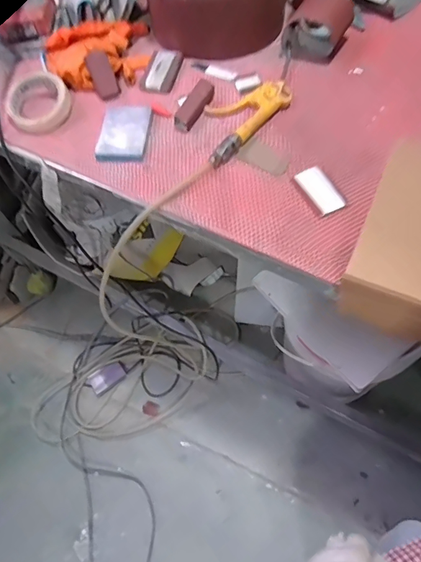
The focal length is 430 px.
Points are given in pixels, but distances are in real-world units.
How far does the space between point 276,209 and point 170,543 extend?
35.58 inches

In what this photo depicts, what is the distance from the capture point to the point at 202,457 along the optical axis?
1.115 meters

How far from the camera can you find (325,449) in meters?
1.121

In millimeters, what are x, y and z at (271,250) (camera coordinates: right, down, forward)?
(74, -36, 516)

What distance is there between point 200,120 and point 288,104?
13.1 cm

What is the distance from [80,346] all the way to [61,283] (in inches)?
8.38

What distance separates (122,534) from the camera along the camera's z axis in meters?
1.053

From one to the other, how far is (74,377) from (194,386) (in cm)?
35.0

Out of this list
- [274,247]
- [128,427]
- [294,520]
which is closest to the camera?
[274,247]

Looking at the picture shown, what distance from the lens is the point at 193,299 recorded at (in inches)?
52.42

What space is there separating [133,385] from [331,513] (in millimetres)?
607

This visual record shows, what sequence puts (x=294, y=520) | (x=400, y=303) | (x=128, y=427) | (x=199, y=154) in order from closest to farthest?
(x=400, y=303) → (x=199, y=154) → (x=294, y=520) → (x=128, y=427)

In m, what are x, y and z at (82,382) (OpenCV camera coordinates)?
(-0.367, 0.289, 1.218)

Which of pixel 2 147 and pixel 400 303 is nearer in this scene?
pixel 400 303

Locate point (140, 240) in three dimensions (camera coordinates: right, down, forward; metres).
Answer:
(-0.188, -0.107, 1.134)

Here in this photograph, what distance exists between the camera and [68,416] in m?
1.181

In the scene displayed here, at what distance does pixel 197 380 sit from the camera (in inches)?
46.37

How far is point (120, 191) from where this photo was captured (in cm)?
58.5

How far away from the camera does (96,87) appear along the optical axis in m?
0.663

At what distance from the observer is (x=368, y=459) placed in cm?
111.1

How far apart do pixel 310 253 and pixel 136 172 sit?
265 millimetres

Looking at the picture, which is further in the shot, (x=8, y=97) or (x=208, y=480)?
(x=208, y=480)

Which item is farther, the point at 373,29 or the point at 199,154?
the point at 373,29
